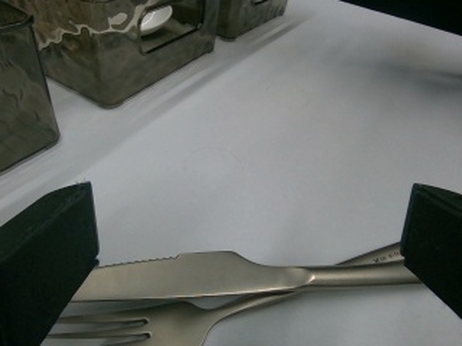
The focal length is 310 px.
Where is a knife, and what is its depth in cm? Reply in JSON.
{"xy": [198, 274], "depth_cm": 13.7}
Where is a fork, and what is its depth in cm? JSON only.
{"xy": [176, 323], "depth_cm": 13.7}
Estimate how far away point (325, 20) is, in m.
0.432
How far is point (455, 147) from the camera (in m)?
0.265
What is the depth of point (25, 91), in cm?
16.7
